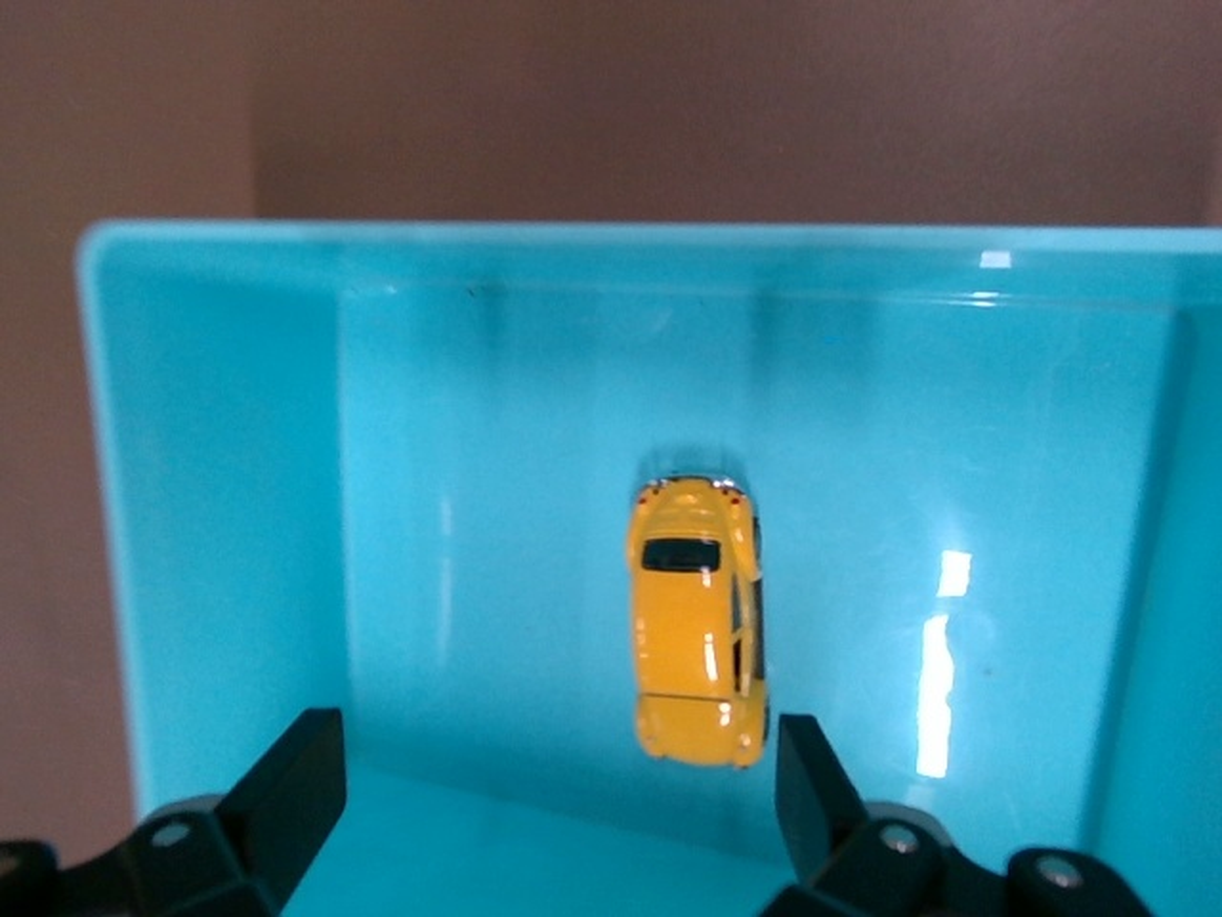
The yellow beetle car is roughly 4.4 cm across.
Of the two, the yellow beetle car and the turquoise bin, the farther is the turquoise bin.
The direct distance between the yellow beetle car at 694,530 and the turquoise bin at 379,438 works out to 14.1 cm.
End to end, the yellow beetle car spans about 10.3 cm.
